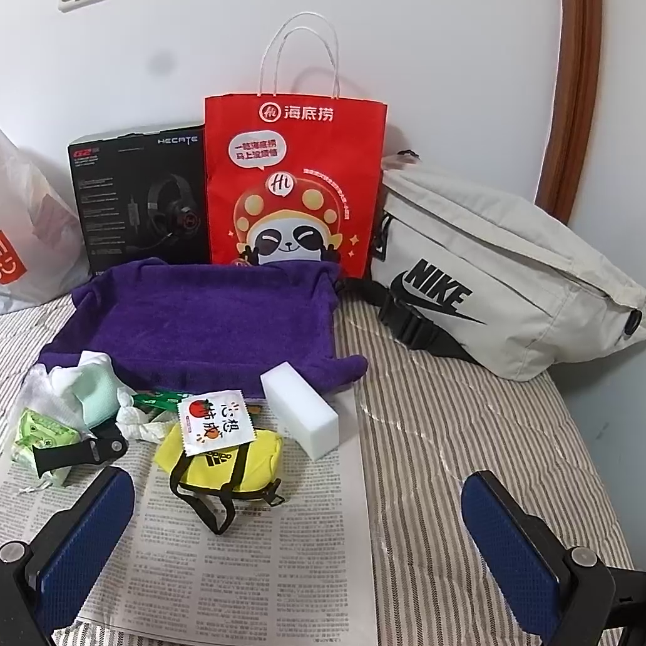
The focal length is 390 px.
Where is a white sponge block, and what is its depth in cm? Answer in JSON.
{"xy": [298, 408], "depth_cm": 32.3}
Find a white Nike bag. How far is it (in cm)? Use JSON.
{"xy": [514, 295], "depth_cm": 37.3}
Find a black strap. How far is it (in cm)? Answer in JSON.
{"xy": [420, 334], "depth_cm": 45.6}
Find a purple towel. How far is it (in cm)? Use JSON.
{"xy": [191, 328], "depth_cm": 47.5}
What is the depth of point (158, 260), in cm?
54.3
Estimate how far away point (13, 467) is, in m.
0.31
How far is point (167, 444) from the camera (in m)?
0.32
